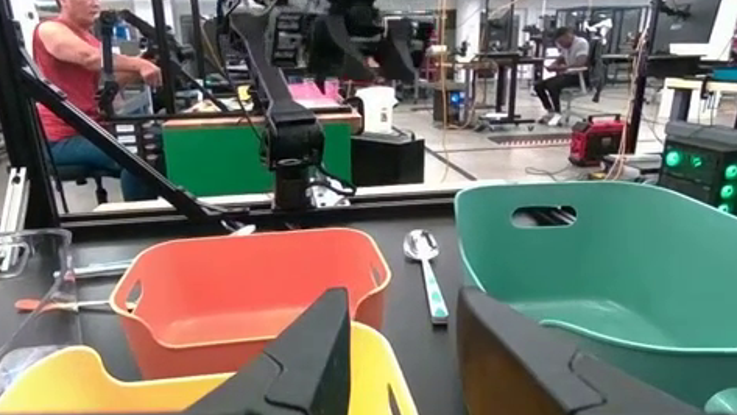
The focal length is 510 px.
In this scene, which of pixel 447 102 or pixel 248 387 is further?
pixel 447 102

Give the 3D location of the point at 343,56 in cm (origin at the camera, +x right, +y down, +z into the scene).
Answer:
(-2.4, -14.2, 49.2)

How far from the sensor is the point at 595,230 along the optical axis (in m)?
0.47

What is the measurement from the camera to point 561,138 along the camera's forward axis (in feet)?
15.77

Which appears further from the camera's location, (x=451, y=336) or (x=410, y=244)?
(x=410, y=244)

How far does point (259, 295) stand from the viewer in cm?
47.9

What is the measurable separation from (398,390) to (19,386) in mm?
195

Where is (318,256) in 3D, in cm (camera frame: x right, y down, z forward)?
(-4.8, 4.7, 48.2)

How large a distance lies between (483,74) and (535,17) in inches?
25.75

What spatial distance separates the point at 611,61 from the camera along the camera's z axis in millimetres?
4758

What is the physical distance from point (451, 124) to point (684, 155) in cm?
204.7

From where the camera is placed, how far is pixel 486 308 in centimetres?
9.2

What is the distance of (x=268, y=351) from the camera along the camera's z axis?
7.4 cm

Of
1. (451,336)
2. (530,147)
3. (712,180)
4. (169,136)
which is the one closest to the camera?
(451,336)

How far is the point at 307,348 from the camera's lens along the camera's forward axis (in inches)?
2.93

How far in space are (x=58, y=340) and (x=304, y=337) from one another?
17.55 inches

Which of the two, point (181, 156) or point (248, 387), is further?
point (181, 156)

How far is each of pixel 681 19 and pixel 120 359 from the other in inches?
178.19

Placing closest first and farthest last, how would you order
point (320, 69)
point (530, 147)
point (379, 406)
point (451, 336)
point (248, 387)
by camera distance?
point (248, 387), point (379, 406), point (451, 336), point (320, 69), point (530, 147)

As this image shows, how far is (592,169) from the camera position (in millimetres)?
4500

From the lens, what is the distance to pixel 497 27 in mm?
4825

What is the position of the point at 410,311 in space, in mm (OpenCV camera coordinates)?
(39, 97, 474)

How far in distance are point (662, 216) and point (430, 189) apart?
44.4 centimetres
